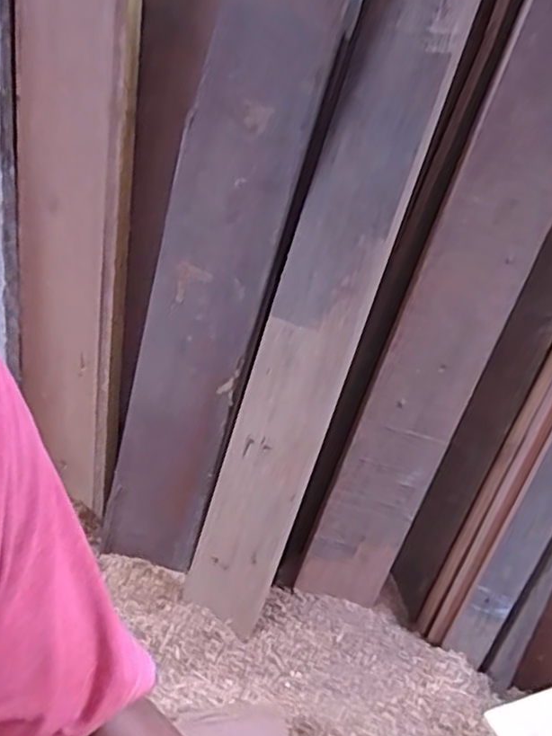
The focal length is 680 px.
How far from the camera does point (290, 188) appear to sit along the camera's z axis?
0.741 metres

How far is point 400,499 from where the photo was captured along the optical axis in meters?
0.823

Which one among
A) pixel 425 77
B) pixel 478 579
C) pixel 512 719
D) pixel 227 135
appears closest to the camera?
pixel 512 719

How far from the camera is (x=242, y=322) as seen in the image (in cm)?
79.4

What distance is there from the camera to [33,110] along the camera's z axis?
78.8 cm

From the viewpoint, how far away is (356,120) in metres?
0.723

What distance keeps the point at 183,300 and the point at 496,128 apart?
0.375 m

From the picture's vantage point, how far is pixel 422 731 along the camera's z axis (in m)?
0.781

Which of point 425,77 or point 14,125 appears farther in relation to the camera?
point 14,125

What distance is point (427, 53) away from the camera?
2.189 ft

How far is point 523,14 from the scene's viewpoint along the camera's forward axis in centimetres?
64.2

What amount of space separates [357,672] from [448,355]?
395 millimetres

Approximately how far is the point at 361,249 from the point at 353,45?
0.664ft

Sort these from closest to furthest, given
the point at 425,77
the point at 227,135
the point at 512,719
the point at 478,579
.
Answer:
the point at 512,719 → the point at 425,77 → the point at 227,135 → the point at 478,579

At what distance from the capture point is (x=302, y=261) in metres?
0.759

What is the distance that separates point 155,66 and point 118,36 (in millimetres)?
53

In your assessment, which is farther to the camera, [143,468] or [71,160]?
[143,468]

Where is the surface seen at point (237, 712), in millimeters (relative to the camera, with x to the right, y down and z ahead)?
(-43, 383, 734)

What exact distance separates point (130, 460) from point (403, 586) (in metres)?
0.409

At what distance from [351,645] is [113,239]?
1.888ft

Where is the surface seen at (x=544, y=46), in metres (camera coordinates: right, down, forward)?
(0.243, -0.291, 0.658)

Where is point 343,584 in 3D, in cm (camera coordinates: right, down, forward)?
(8.7, 28.0, 86.9)
